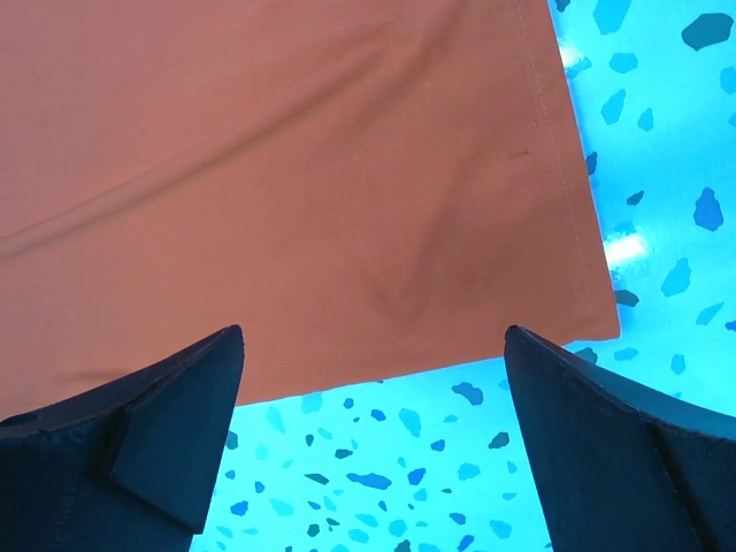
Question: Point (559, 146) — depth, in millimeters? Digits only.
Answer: 225

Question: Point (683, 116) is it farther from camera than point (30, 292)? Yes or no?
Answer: no

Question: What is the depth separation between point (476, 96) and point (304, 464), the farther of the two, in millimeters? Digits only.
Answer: 90

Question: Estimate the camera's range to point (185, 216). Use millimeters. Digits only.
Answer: 291

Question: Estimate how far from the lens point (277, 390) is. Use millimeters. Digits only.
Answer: 308

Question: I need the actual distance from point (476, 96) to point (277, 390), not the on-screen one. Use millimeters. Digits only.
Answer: 220

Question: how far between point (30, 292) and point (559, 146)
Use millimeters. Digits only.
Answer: 384

